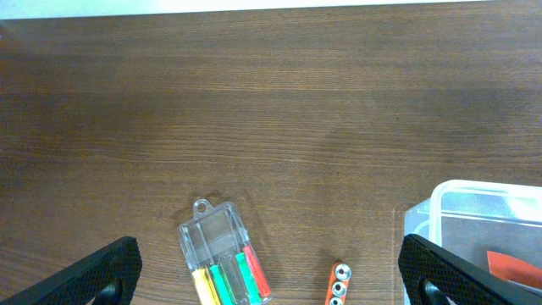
Prompt: Choose right or left: where are the gripper jaws relative to the container at pixel x=478, y=217 in the photo?
A: left
B: right
Response: A

Prompt: In the wrist camera image, does the screwdriver case at pixel x=229, y=276 need to be moved right or left to be at the container at pixel x=478, y=217?
A: right
B: left
Response: A

Prompt: When the container at pixel x=478, y=217 is moved to the screwdriver case at pixel x=229, y=276, is the motion up or down in the image?
A: down
B: up
Response: A

